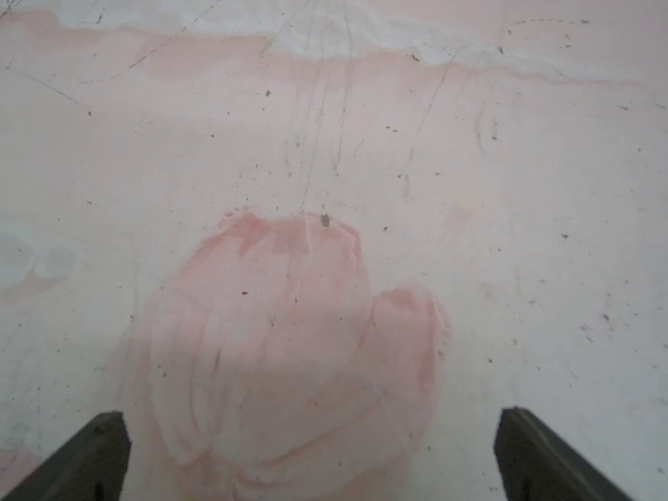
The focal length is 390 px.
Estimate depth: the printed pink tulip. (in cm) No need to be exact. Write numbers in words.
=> fifteen centimetres
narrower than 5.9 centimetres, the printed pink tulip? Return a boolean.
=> false
